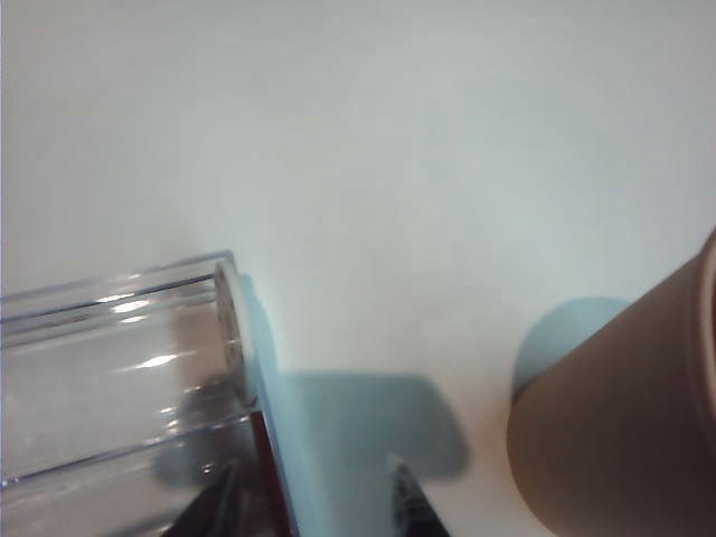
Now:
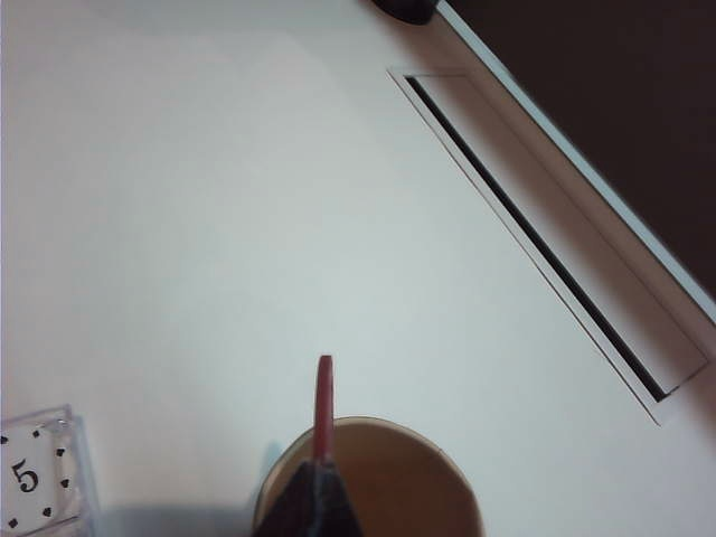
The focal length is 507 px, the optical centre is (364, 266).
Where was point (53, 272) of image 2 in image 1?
[288, 21]
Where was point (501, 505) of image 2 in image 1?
out of view
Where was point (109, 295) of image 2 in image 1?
[351, 57]
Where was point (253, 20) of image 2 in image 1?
out of view
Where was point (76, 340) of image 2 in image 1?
[313, 103]
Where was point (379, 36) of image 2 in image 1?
out of view
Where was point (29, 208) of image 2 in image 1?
out of view
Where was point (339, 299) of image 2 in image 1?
[652, 103]
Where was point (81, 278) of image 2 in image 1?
[319, 32]
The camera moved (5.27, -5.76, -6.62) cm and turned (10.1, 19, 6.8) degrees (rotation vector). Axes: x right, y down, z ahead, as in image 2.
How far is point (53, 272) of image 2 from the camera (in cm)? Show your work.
Match in image 1: (288, 21)
Lens distortion: small
Corrected for the turn = (288, 21) rotated by (-10.1, -19, -6.8) degrees = (86, 123)
Disparity in y = 123 − 272 = -149 px
Pixels from centre = 123 − 266 = -143 px
Depth = (focal length × move down − pixels from centre × move ahead) ÷ disparity = (507 × (-5.76) − (-143) × (-6.62)) ÷ (-149) = (-2920.32 − 946.66) ÷ (-149) = -3866.98 ÷ (-149) = 26.0 cm
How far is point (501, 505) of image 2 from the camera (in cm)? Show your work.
Match in image 1: out of view, so can't triangulate
Depth by eye ≈ 28.0 cm
